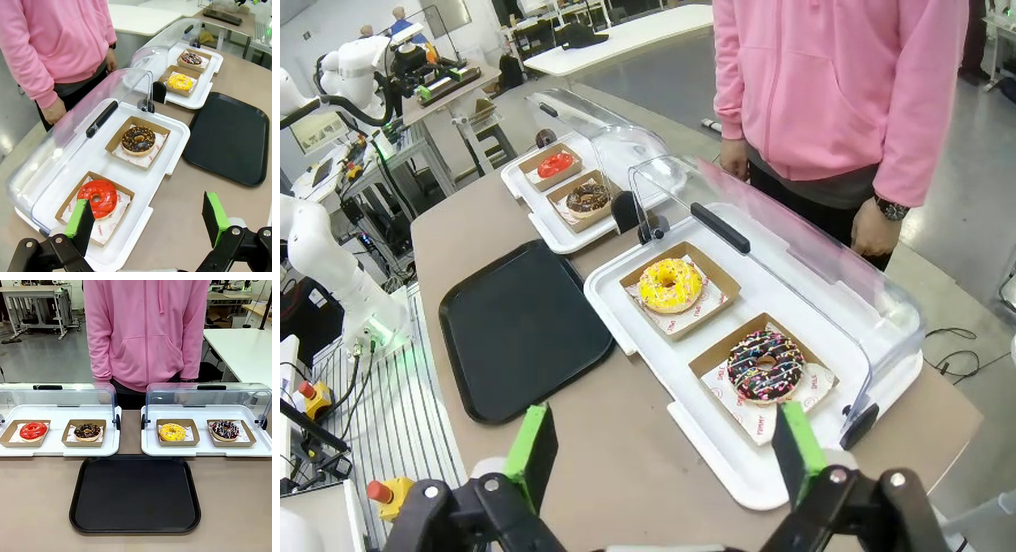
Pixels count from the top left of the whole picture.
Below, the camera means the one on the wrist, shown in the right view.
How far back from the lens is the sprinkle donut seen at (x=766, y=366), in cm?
Maybe 47.5 centimeters.
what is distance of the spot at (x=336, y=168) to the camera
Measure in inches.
71.3 inches.
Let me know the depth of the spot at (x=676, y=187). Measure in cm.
Somewhere near 55.4 centimeters.
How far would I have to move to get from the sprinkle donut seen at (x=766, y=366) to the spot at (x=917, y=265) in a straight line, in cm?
Best guess: 142.7 centimeters.
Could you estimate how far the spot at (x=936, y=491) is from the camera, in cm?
It's about 94.0 centimeters away.
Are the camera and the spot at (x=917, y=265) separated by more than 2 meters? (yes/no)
No.
